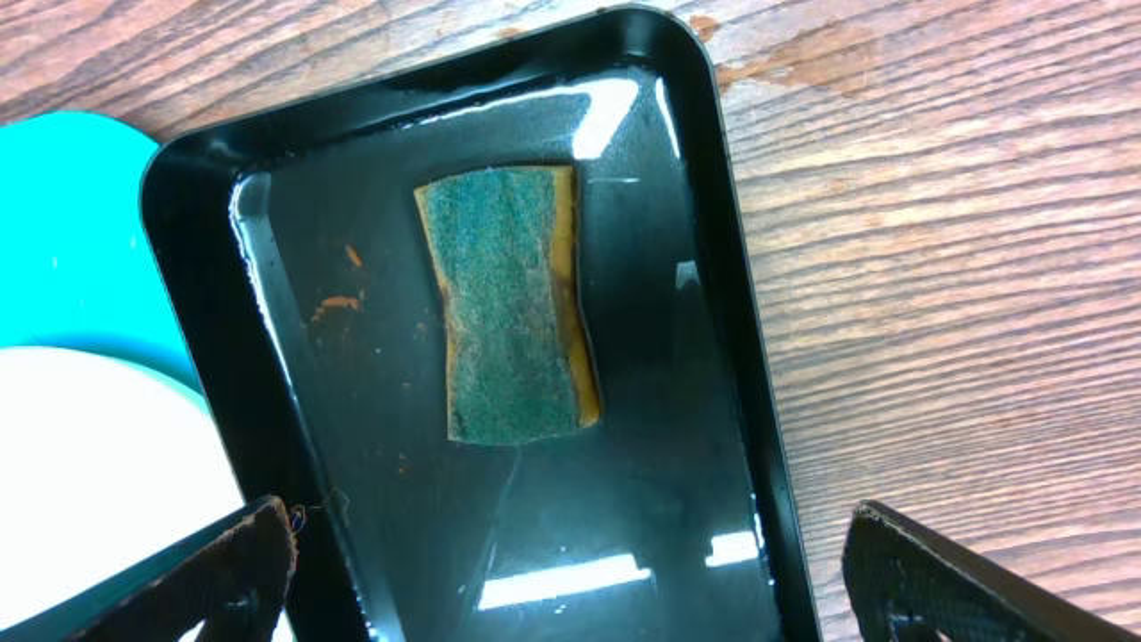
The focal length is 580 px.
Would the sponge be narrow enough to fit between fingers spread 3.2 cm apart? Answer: No.
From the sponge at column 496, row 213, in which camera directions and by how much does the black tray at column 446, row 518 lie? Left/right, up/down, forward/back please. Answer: 2.7 cm left / 11.8 cm down / 5.2 cm forward.
